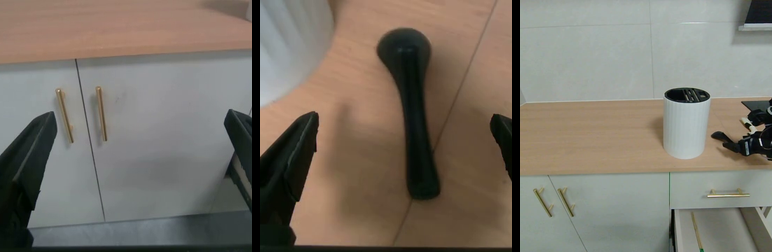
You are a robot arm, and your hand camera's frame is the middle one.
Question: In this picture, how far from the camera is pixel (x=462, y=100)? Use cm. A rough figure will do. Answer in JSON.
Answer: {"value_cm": 20}

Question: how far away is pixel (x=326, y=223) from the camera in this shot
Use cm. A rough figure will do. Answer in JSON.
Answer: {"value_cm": 16}

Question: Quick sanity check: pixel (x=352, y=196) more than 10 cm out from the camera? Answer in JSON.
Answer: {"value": true}

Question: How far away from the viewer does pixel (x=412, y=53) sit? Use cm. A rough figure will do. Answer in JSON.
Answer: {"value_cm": 19}

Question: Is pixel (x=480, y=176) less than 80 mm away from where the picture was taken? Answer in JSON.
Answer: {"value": false}

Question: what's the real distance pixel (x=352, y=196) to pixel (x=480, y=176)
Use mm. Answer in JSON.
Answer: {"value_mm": 96}

